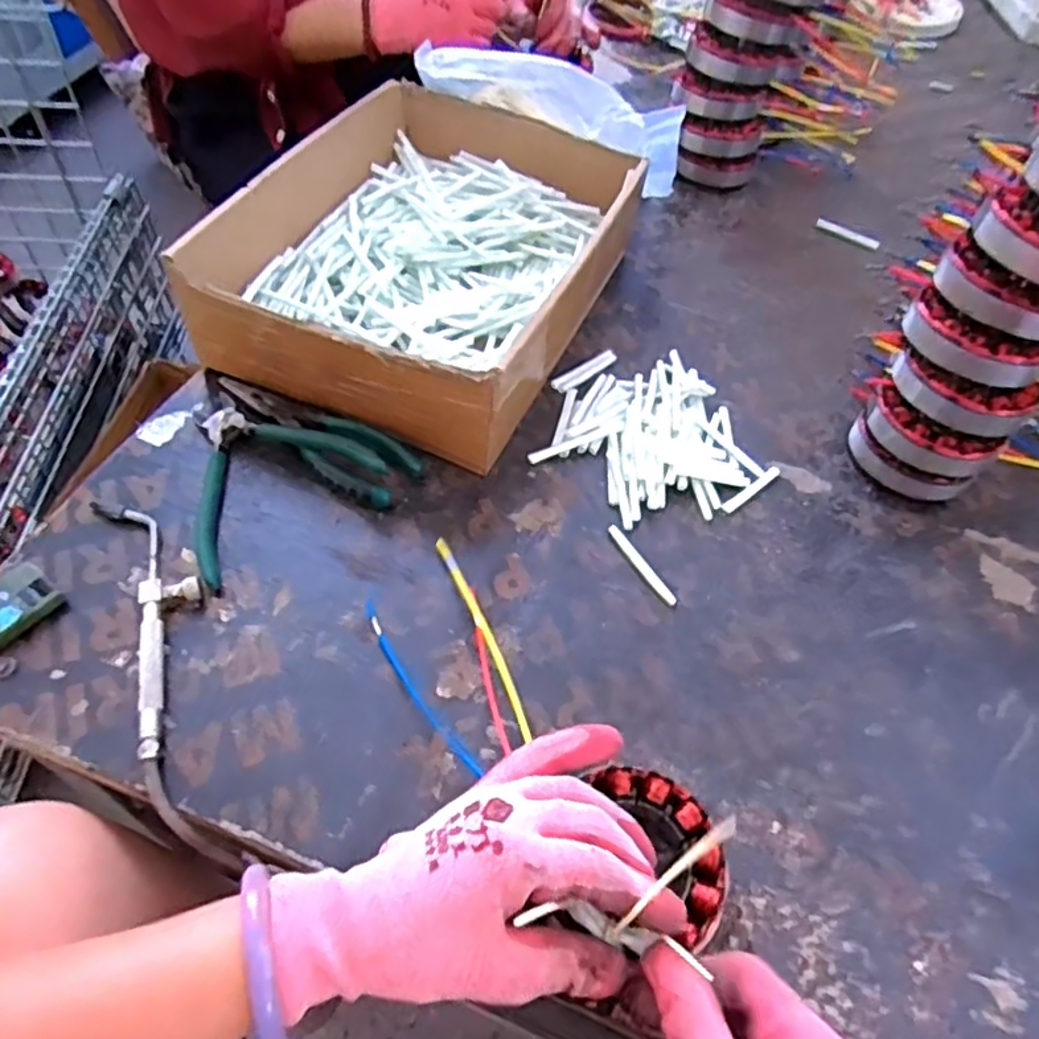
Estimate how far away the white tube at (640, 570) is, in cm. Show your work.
Opposite edges: (608, 526), (674, 607)
Actual size parallel to the image plane ≈ 6.6 cm
Size in the image = √((674 - 608)² + (607 - 526)²) = 104 px
Focal length ≈ 750 px
Depth = focal length × actual size / size in the image = 750 × 6.6 / 104 = 47.6 cm
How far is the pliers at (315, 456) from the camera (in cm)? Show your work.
Opposite edges: (198, 503), (392, 503)
Actual size parallel to the image plane ≈ 12.4 cm
Size in the image = 392 - 198 = 194 px
Depth = focal length × actual size / size in the image = 750 × 12.4 / 194 = 47.9 cm
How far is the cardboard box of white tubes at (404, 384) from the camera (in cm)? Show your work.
Opposite edges: (168, 248), (540, 393)
Actual size parallel to the image plane ≈ 31.4 cm
Size in the image = √((540 - 168)² + (393 - 248)²) = 399 px
Depth = focal length × actual size / size in the image = 750 × 31.4 / 399 = 59.0 cm
